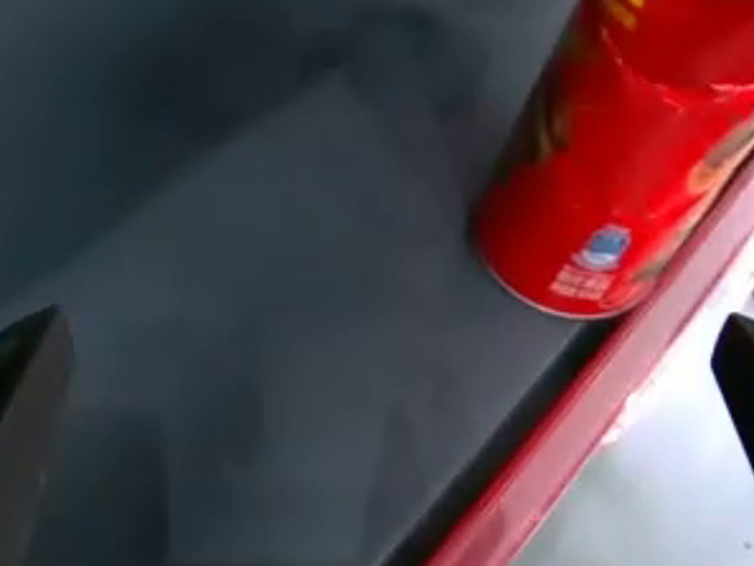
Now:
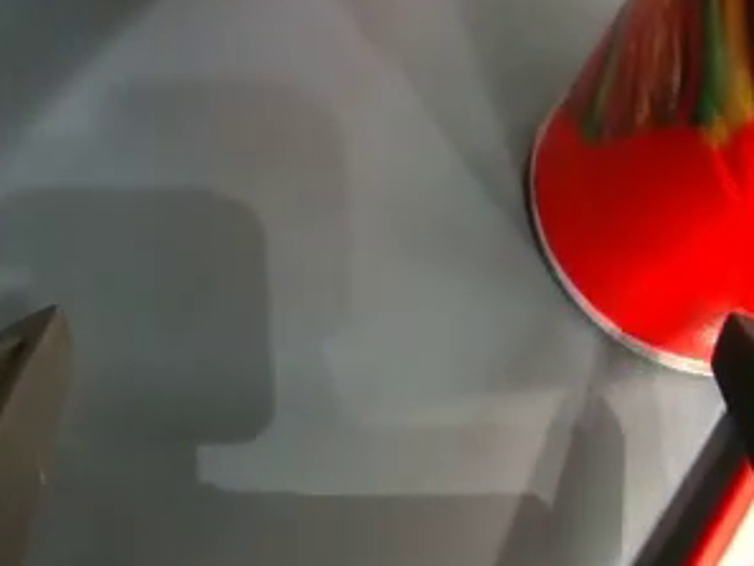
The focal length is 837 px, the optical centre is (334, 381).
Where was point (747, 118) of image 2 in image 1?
[561, 158]
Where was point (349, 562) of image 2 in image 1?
[360, 378]
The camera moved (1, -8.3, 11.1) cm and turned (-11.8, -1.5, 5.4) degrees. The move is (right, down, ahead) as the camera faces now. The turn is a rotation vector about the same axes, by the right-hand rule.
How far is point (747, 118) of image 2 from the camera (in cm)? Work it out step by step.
Same point in image 1: (561, 158)
Lens distortion: small
Corrected for the turn = (561, 158) rotated by (11.8, 1.5, -5.4) degrees = (572, -67)
Parallax in y = -67 − 118 = -185 px
Pixels from centre = -67 − 381 = -448 px
Depth = (focal length × move down − pixels from centre × move ahead) / parallax = (837 × (-8.3) − (-448) × 11.1) / (-185) = (-6947.1 − (-4972.8)) / (-185) = -1974.3 / (-185) = 10.7 cm
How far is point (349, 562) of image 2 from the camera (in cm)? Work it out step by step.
Same point in image 1: (360, 378)
Lens distortion: small
Corrected for the turn = (360, 378) rotated by (11.8, 1.5, -5.4) degrees = (374, 200)
Parallax in y = 200 − 562 = -362 px
Pixels from centre = 200 − 381 = -181 px
Depth = (focal length × move down − pixels from centre × move ahead) / parallax = (837 × (-8.3) − (-181) × 11.1) / (-362) = (-6947.1 − (-2009.1)) / (-362) = -4938 / (-362) = 13.6 cm
